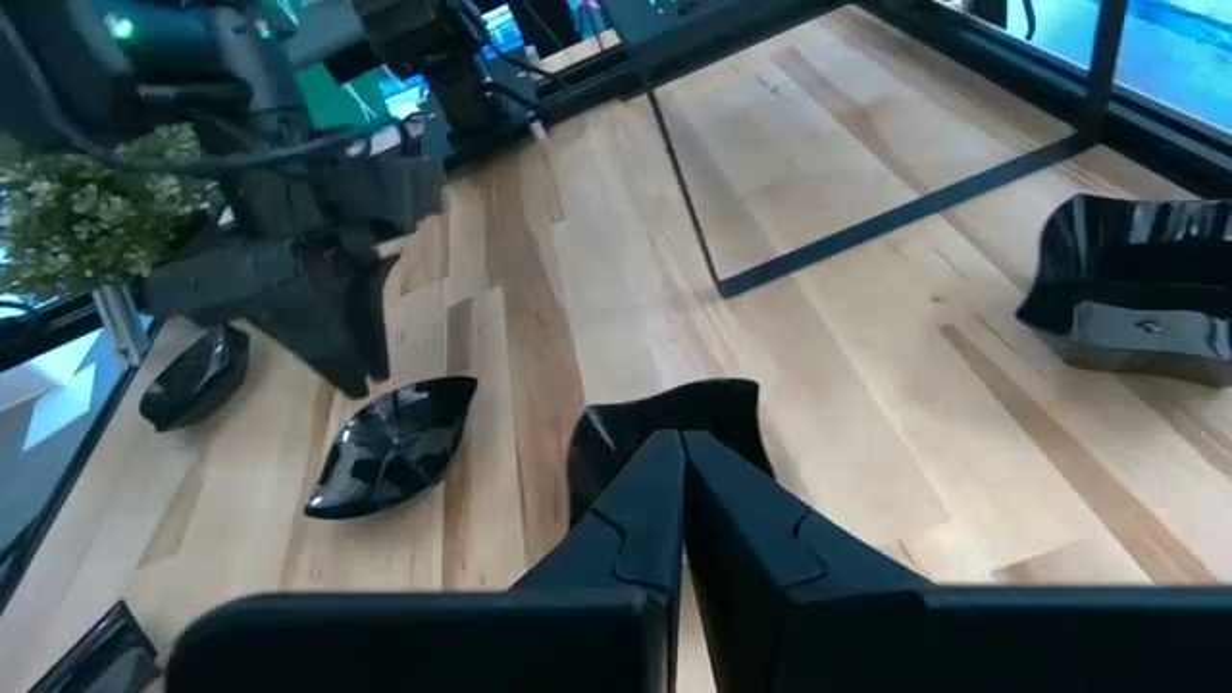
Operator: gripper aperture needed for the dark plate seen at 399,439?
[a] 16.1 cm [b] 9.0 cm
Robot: b
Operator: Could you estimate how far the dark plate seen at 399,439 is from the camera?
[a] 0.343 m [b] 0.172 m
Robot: a
